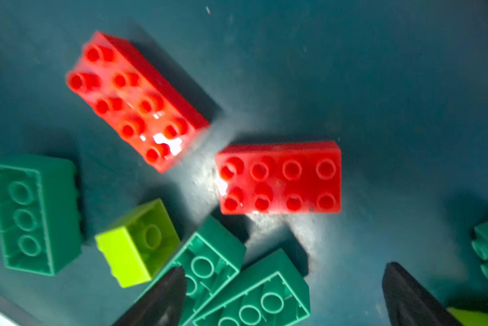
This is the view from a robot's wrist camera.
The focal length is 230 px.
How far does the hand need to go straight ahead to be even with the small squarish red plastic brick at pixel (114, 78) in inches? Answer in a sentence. The forward distance from the fingertips along the gripper's pointing direction to the small squarish red plastic brick at pixel (114, 78) is 1.8 in.
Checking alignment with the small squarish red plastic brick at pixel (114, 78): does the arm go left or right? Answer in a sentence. The small squarish red plastic brick at pixel (114, 78) is positioned to the gripper's left.
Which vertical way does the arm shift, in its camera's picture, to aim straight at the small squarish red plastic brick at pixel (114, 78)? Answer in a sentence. Judging by the wrist camera, the tool tip reaches alignment with the small squarish red plastic brick at pixel (114, 78) by moving up.
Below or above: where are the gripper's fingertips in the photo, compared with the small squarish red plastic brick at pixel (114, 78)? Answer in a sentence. The gripper's fingertips appear below the small squarish red plastic brick at pixel (114, 78) in the photo.
